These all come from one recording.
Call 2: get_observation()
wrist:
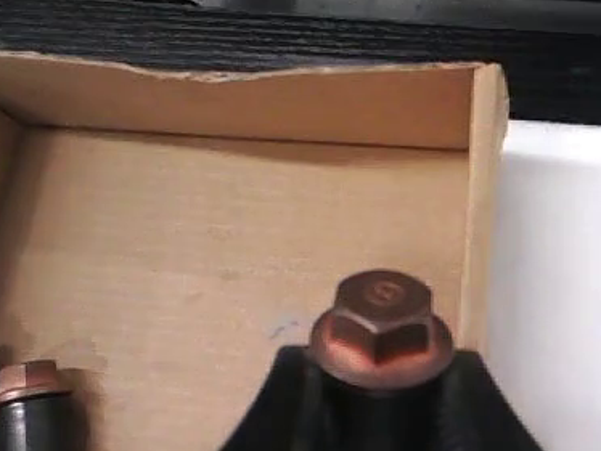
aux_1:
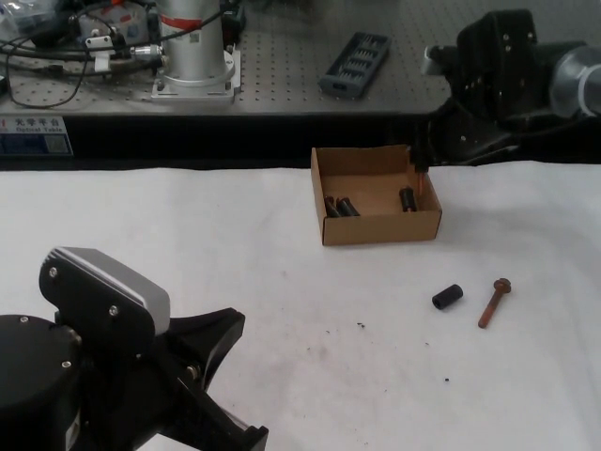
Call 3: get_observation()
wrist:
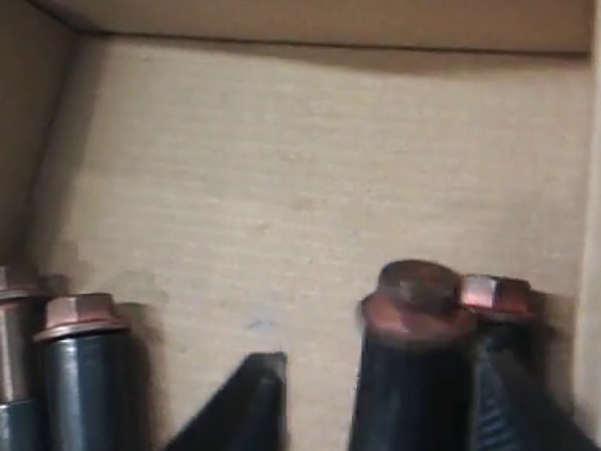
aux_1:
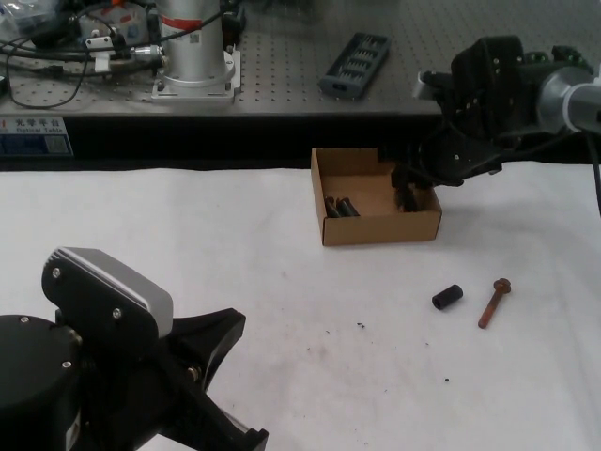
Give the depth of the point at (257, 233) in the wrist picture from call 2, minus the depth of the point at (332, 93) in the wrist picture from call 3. 3.2 cm
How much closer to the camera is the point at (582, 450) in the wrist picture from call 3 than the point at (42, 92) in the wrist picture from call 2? 13.6 cm
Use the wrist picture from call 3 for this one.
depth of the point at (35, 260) 20.5 cm
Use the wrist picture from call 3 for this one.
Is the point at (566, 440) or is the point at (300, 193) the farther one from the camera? The point at (300, 193)
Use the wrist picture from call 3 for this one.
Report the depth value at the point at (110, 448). 17.6 cm
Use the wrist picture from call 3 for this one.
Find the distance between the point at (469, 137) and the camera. 17.6 cm
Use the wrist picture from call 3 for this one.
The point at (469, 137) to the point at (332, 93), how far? 3.6 cm
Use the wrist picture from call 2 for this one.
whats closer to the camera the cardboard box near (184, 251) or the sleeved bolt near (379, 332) The sleeved bolt
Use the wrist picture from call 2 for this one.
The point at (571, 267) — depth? 20.0 cm
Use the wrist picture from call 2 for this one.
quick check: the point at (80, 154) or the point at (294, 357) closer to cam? The point at (294, 357)
